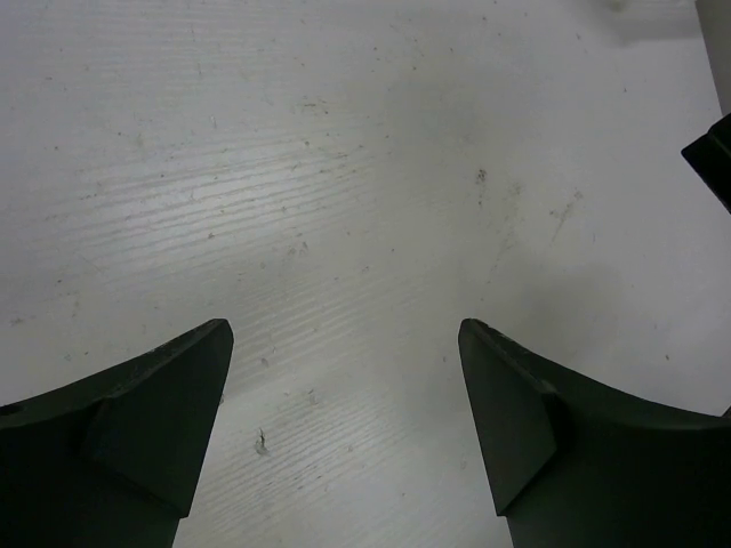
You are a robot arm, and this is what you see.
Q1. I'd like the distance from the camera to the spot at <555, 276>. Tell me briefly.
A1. 306 millimeters.

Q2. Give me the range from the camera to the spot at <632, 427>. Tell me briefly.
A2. I'd say 57 millimeters.

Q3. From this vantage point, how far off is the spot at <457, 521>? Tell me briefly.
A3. Looks like 248 millimeters.

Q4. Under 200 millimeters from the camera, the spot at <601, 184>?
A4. no

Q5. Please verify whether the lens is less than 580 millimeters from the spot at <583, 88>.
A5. yes

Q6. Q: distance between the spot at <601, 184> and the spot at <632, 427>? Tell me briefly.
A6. Somewhere around 339 millimeters.

